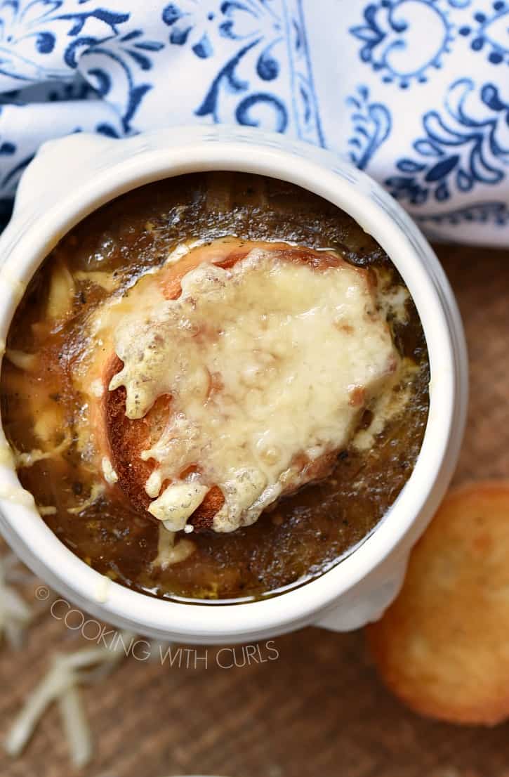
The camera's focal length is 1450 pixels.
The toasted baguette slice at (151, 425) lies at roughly thirty-two centimetres from the camera.
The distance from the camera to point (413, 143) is thirty-seven centimetres.
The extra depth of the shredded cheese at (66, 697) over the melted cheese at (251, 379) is twelve centimetres.
